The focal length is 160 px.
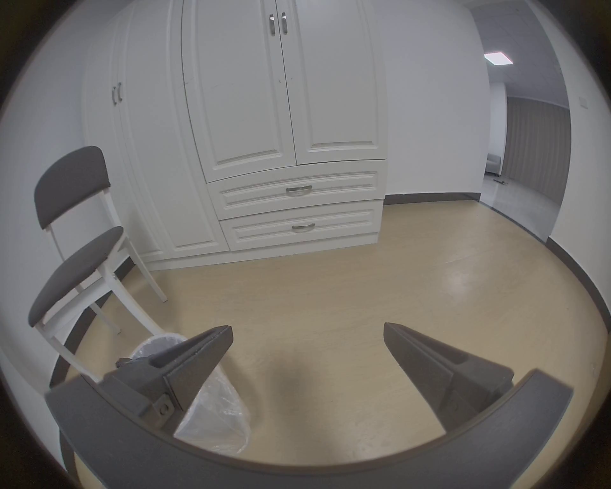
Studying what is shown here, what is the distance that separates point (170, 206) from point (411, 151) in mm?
1686

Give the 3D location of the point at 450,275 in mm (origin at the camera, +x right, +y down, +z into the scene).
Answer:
(677, 139, 612)

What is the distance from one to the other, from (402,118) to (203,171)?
1381 millimetres

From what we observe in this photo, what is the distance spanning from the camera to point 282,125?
1.784 ft

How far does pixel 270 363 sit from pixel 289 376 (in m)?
0.07

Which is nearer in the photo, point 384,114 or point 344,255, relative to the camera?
point 384,114

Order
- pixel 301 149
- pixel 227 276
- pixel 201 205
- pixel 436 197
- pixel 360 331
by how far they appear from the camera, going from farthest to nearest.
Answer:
pixel 436 197
pixel 227 276
pixel 201 205
pixel 301 149
pixel 360 331

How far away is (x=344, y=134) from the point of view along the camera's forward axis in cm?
57.3

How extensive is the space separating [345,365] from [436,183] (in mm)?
1677

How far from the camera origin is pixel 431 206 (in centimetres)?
126.7

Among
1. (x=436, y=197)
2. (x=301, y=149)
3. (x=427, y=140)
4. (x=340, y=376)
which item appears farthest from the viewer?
(x=436, y=197)

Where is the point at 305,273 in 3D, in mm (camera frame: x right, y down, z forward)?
(0, 132, 757)

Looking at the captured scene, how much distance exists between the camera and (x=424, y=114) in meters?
0.91

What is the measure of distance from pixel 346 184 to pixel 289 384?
75.1 cm

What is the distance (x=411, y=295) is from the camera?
57.1 centimetres

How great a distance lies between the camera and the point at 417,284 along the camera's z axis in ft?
2.00

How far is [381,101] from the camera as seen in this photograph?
0.50 m

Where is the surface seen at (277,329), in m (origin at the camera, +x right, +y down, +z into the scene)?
(-0.098, 0.290, 0.531)

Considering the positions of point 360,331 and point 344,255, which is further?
point 344,255

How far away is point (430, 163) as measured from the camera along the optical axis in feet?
3.75

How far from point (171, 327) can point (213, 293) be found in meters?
0.25

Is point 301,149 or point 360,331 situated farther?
point 301,149

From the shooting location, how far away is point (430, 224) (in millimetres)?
1015
